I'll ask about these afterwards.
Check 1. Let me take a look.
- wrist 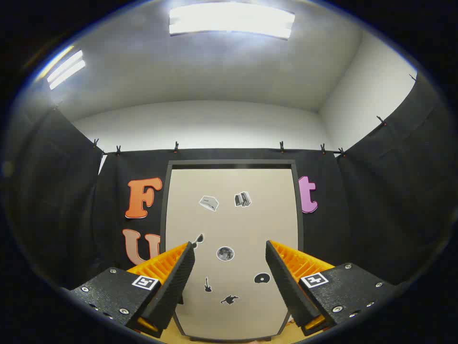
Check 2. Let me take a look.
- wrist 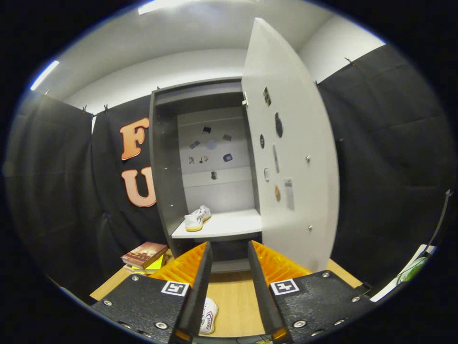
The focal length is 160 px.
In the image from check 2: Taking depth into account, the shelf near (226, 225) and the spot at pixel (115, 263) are 103.3 centimetres apart.
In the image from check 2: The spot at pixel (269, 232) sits 41.5 centimetres from the camera.
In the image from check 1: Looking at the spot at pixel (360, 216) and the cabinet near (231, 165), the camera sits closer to the cabinet near (231, 165).
